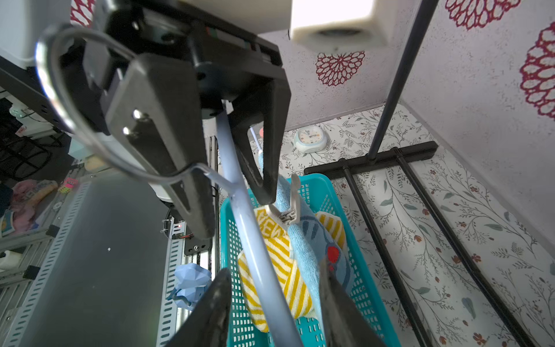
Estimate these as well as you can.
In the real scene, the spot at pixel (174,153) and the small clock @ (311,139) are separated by 0.598 metres, point to point.
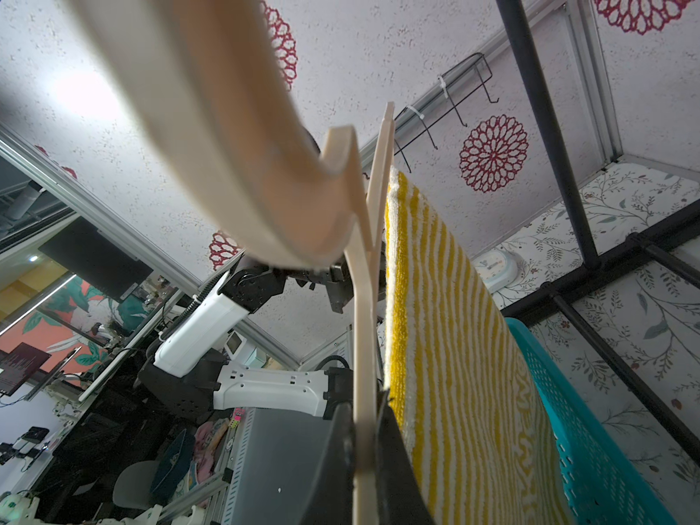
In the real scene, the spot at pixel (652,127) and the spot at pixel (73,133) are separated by 1.188 metres, point to point.
